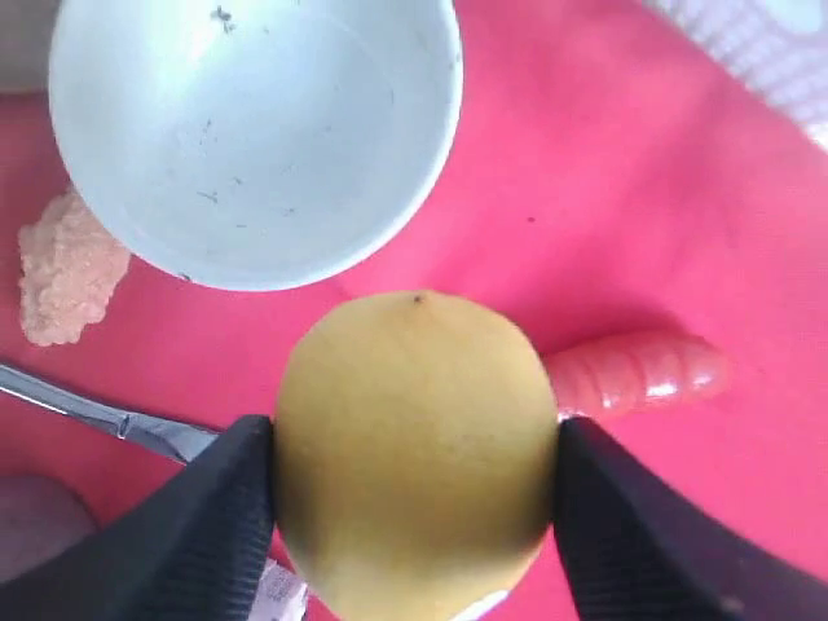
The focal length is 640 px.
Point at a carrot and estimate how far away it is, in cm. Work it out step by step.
Location: (613, 375)
Opposite edges: (631, 332), (645, 407)
Span in the image = √((645 - 631)² + (407 - 332)²) = 76 px
True span ≈ 2.7 cm
Distance = focal length · true span / span in the image = 640 · 2.7 / 76 = 22.7 cm
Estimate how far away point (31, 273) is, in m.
0.23
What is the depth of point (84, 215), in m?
0.23
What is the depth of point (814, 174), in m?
0.23
